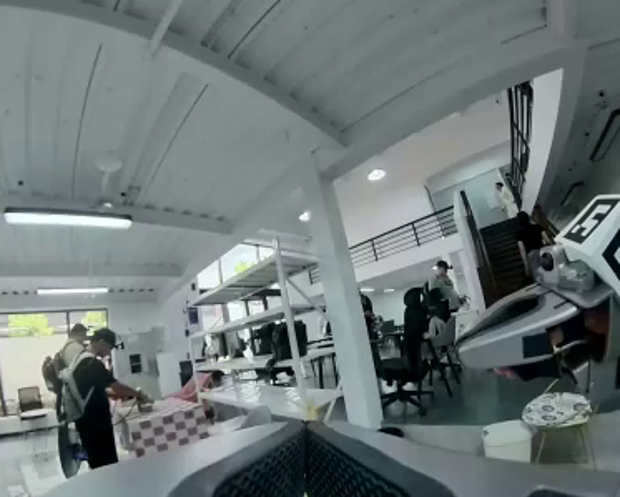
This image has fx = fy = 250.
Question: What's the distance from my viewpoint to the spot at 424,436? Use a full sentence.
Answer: The distance from the camera to the spot at 424,436 is 1.508 metres.

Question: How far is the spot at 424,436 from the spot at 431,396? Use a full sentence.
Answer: Taking depth into account, the spot at 424,436 and the spot at 431,396 are 0.687 metres apart.

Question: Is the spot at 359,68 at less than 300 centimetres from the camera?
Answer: Yep.

